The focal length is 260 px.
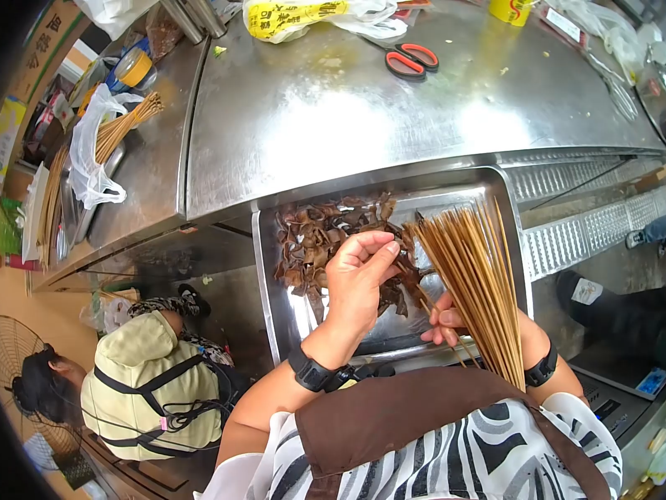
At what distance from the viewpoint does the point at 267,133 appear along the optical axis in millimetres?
315

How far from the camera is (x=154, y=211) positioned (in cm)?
33.2

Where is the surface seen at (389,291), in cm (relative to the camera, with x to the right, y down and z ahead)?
(8.0, 5.9, 35.4)

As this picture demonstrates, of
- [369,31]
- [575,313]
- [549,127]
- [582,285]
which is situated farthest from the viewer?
[575,313]

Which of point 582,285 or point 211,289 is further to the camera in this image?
point 211,289

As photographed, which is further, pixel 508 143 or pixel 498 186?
pixel 498 186

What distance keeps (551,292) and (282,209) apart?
4.193ft

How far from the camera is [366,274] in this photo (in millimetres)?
266

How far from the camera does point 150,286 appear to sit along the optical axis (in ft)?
3.74

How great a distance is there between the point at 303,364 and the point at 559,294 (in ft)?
4.30

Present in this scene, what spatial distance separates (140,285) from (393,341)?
1409 millimetres

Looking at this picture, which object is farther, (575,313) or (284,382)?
(575,313)

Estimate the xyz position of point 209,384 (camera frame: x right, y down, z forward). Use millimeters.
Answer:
(-354, 373, 586)

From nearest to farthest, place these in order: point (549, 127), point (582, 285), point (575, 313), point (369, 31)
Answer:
point (549, 127), point (369, 31), point (582, 285), point (575, 313)

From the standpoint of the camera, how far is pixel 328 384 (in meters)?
0.27

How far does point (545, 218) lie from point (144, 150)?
1523 millimetres

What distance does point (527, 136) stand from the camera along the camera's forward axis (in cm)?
24.6

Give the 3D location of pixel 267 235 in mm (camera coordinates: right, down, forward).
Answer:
(-97, -21, 370)

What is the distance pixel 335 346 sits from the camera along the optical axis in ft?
0.86

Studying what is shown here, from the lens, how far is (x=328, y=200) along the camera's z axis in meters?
0.37

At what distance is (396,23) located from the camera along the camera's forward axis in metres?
0.29

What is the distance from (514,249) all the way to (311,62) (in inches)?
16.56

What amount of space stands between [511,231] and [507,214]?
0.03m
